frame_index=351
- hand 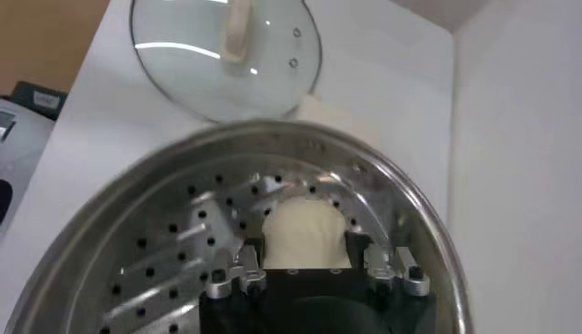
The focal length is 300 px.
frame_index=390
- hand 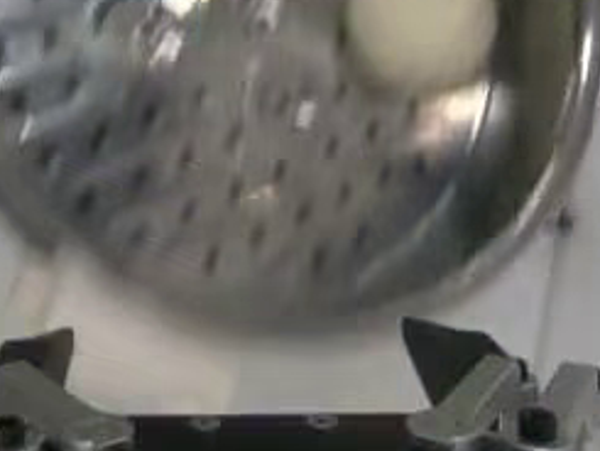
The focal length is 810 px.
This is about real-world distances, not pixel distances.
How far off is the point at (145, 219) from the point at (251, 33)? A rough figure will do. 100 millimetres
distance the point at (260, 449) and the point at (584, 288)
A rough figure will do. 494 millimetres
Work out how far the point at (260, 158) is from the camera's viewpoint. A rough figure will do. 373 millimetres
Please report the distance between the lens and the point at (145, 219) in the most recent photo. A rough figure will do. 348 millimetres
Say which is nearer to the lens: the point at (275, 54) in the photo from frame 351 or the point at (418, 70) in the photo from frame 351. the point at (275, 54) in the photo from frame 351
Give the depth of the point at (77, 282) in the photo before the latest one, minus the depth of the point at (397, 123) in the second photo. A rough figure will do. -215 millimetres
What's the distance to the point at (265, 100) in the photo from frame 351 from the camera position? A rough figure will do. 450 millimetres
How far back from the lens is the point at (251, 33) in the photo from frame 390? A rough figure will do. 370 millimetres
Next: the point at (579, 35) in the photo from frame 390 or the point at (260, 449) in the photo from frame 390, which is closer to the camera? the point at (260, 449) in the photo from frame 390
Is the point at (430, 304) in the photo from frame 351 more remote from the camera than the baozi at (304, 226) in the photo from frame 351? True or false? false
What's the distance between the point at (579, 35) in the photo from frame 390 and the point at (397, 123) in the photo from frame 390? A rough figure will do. 91 millimetres
